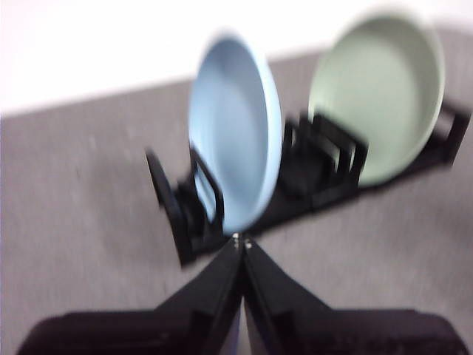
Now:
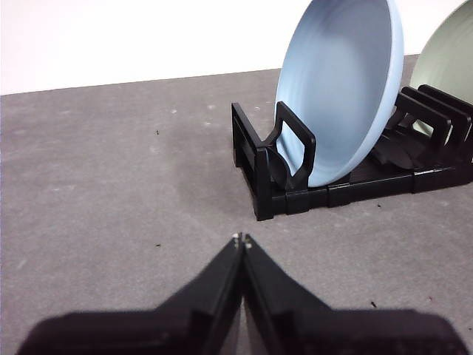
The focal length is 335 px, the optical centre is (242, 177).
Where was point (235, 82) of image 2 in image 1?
[155, 98]
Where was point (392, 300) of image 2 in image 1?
hidden
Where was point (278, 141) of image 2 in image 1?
[196, 179]
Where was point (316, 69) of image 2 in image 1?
[222, 114]
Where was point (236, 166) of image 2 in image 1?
[160, 206]
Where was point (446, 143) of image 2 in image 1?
[335, 171]
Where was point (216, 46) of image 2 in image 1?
[130, 61]
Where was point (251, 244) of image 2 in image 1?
on the gripper
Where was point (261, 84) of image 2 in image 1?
[181, 100]
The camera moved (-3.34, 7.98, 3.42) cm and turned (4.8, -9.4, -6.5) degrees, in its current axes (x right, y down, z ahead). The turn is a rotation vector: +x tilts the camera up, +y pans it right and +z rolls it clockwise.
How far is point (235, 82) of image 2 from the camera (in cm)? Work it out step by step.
Same point in image 1: (155, 98)
Lens distortion: small
Without the rotation = (155, 98) rotated by (-4.8, 9.4, 6.5) degrees = (220, 123)
Shift in y = 123 − 82 = 41 px
Pixels from centre = 123 − 177 = -54 px
Depth = (focal length × move down − pixels from centre × move ahead) / shift = (335 × 7.98 − (-54) × 3.42) / 41 = (2673.3 − (-184.68)) / 41 = 2857.98 / 41 = 69.7 cm
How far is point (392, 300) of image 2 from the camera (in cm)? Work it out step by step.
Same point in image 1: hidden, so can't triangulate
Depth ≈ 24.2 cm
